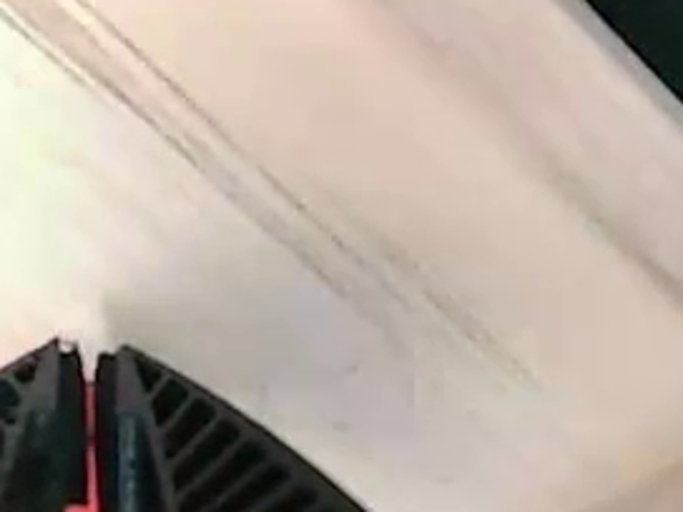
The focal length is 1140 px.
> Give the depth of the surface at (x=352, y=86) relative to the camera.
Approximately 11.0 centimetres
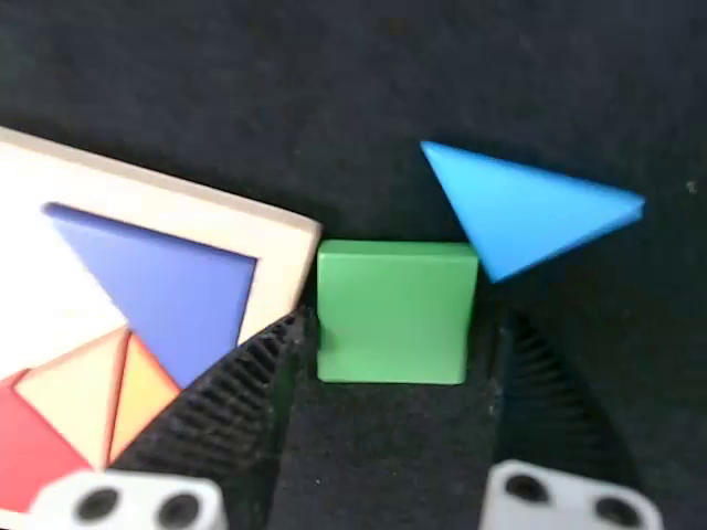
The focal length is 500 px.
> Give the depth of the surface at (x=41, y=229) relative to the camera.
Approximately 11.5 centimetres
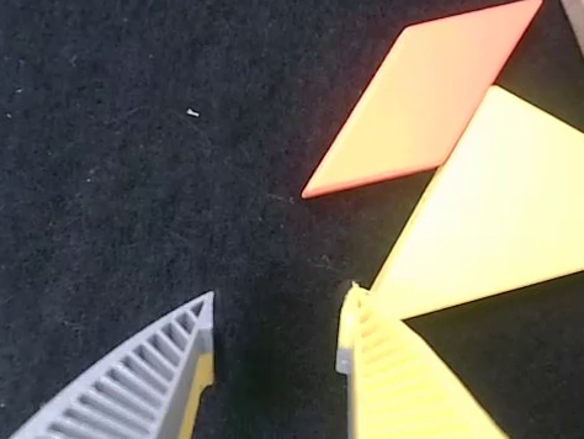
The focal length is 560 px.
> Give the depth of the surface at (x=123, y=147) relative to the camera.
Approximately 14.1 centimetres
